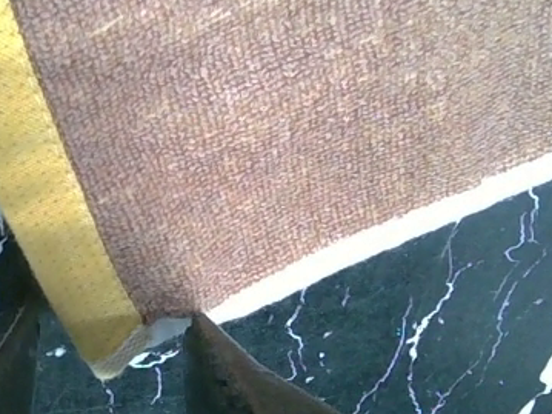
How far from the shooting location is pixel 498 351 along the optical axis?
225 millimetres

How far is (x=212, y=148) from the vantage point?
13.0cm

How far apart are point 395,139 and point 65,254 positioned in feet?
0.240

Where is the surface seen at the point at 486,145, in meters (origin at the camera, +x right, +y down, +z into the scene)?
(0.045, -0.013, 0.163)

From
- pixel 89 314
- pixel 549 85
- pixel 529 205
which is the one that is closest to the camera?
pixel 89 314

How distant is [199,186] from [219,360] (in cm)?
3.9

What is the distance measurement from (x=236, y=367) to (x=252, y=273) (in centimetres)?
4.8

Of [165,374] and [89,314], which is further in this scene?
[165,374]

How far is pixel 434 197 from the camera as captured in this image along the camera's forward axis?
165 millimetres

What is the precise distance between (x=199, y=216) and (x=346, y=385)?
0.092 meters

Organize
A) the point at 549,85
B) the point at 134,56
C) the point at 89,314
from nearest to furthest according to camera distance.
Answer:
the point at 134,56, the point at 89,314, the point at 549,85

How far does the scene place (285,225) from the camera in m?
0.148

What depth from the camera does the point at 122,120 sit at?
0.117 meters

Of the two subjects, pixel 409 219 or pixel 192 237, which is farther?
pixel 409 219

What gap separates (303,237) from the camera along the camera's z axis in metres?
0.153

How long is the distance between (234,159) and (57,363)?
0.068 metres

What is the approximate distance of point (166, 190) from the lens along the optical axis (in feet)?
0.424

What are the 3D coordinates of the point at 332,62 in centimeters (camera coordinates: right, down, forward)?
(1.0, -2.7, 13.3)

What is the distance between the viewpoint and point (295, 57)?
12.8 cm

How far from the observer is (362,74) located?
0.137 meters

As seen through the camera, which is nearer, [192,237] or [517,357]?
[192,237]

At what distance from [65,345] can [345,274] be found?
0.240 ft

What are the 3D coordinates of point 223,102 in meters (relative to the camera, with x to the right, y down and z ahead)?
(-0.010, -0.019, 0.126)
